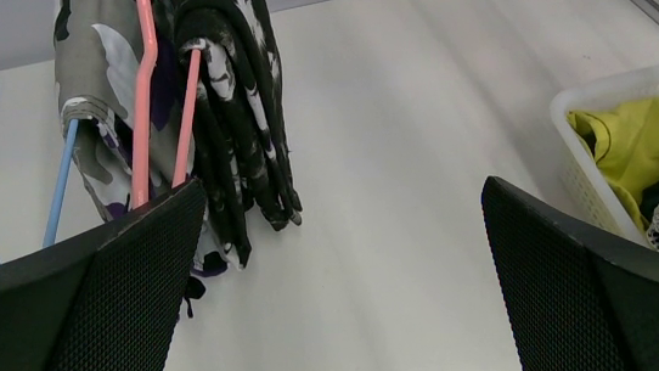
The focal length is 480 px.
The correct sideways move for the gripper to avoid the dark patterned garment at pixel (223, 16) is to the right.
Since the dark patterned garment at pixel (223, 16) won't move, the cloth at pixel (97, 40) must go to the right in the image to meet it.
